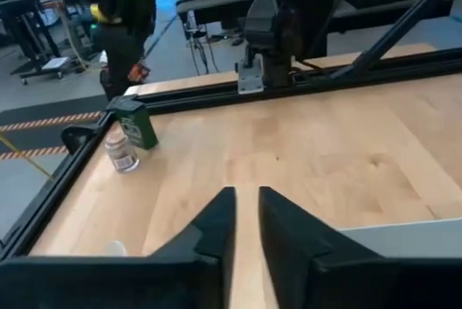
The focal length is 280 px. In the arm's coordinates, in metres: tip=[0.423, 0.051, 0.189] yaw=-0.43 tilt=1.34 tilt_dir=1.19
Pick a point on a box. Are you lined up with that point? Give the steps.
Box: pixel (137, 125)
Where the gripper would land if lowered vertically: below the image
Error right in the image ≈ -0.173 m
Error up in the image ≈ 0.341 m
Image right, in the arm's axes = (cos(yaw), sin(yaw)) = (cos(-0.43), sin(-0.43)) = (0.909, -0.417)
Image up, in the arm's axes = (-sin(yaw), cos(yaw)) = (0.417, 0.909)
Move = error right × image right + error up × image up = -0.173 × (0.909, -0.417) + 0.341 × (0.417, 0.909) = (-0.015, 0.382) m
New position = tip + move = (0.423, 0.051) + (-0.015, 0.382) = (0.408, 0.433) m
Length of the move = √((-0.015)² + 0.382²) = 0.382 m
Lined up (within 0.02 m)? 0.382 ≥ 0.02, so no
